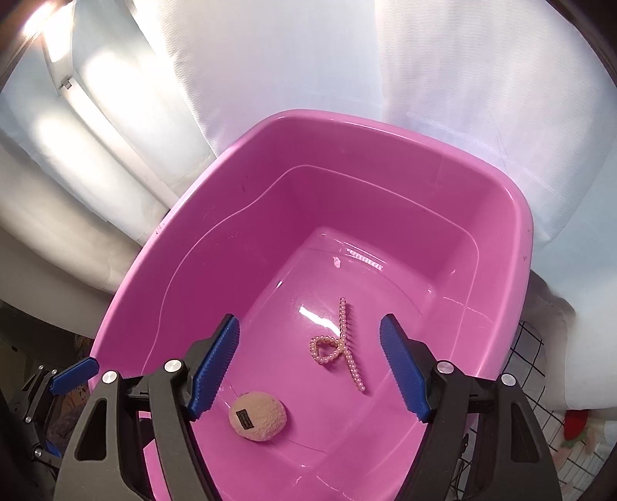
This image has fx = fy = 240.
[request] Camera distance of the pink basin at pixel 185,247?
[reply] Roughly 20.1 centimetres from the viewpoint.
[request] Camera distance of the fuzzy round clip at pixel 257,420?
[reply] Roughly 22.4 centimetres from the viewpoint.
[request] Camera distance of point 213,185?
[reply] Roughly 19.5 centimetres from the viewpoint.
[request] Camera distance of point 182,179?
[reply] Roughly 41.4 centimetres from the viewpoint.
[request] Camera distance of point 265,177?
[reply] Roughly 23.6 centimetres from the viewpoint.
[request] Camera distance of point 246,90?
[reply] Roughly 16.2 centimetres from the viewpoint.
